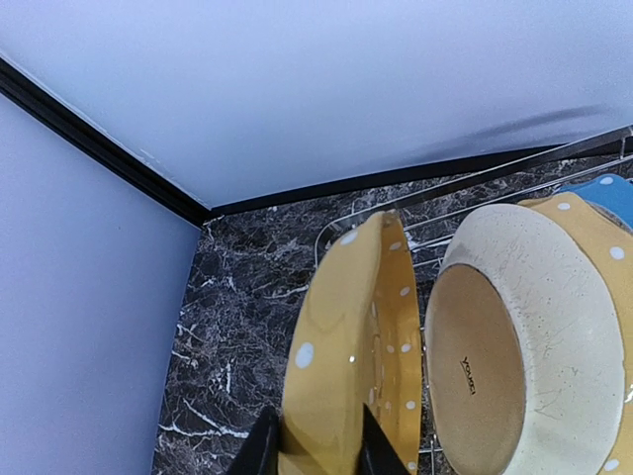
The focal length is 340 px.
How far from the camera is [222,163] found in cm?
47.6

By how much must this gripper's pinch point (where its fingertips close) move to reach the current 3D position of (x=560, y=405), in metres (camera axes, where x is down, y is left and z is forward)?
(0.011, -0.096, 0.004)

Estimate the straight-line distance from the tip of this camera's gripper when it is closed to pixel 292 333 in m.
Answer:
0.295

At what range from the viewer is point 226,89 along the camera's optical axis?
0.343 metres

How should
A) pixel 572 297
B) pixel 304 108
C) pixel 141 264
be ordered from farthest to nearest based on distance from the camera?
pixel 141 264 > pixel 304 108 > pixel 572 297

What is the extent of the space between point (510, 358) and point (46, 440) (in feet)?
1.753

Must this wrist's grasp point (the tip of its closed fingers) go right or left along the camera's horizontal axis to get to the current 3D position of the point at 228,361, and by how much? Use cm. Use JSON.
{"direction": "left", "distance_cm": 10.4}

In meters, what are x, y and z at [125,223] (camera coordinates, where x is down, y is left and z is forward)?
(-0.025, 0.292, 0.488)

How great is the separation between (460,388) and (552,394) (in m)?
0.091

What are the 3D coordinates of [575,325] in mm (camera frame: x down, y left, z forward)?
(33, -103, 100)

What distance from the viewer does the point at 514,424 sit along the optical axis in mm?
116

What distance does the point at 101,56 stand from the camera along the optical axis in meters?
0.303

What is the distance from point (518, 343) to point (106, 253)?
0.517 m

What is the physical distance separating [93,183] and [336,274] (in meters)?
0.494

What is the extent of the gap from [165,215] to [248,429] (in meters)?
0.382

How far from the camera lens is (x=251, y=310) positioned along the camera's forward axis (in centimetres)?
42.7

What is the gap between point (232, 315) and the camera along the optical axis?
44.0cm

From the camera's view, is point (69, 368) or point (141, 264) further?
point (141, 264)

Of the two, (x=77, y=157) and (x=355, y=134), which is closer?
(x=355, y=134)

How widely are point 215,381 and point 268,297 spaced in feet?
0.443

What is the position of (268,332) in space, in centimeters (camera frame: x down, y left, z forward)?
(11.4, 4.8, 39.9)

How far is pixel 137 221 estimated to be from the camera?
1.672 feet

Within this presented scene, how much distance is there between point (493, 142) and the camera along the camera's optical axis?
0.343 meters

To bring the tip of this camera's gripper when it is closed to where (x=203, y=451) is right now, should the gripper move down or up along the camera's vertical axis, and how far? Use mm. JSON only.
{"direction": "down", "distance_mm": 223}

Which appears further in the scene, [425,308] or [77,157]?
[77,157]

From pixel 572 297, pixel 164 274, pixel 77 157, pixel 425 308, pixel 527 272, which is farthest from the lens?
pixel 164 274

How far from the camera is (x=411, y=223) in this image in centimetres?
36.3
